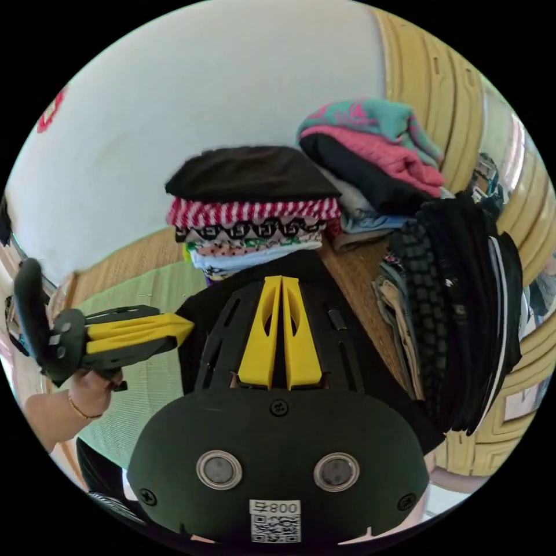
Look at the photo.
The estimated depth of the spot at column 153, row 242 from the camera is 36.4 inches.
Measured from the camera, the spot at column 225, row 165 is 12.1 inches away.
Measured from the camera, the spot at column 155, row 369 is 19.2 inches away.
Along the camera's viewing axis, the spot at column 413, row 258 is 10.2 inches out.
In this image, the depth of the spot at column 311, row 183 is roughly 11.5 inches.
